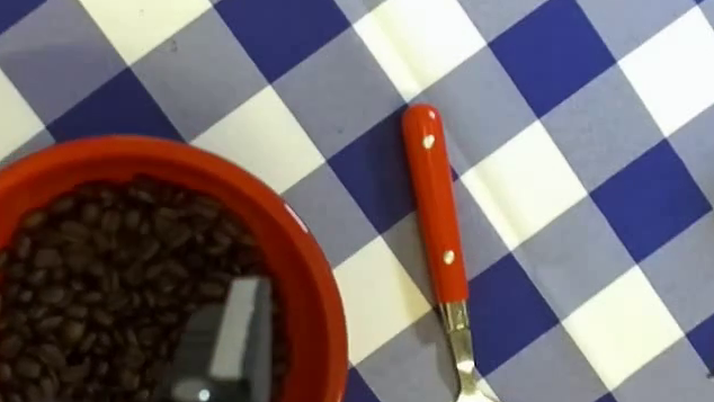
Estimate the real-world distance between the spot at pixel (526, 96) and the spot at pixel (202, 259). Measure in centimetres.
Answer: 15.8 cm
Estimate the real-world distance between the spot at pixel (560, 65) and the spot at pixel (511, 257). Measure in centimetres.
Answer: 8.8 cm
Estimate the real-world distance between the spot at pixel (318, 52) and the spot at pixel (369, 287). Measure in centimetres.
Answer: 10.5 cm
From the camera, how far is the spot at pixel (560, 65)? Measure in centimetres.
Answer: 36.9 cm
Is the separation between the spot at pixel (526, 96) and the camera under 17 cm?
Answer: no
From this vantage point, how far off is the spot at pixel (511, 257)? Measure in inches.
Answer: 14.6 in
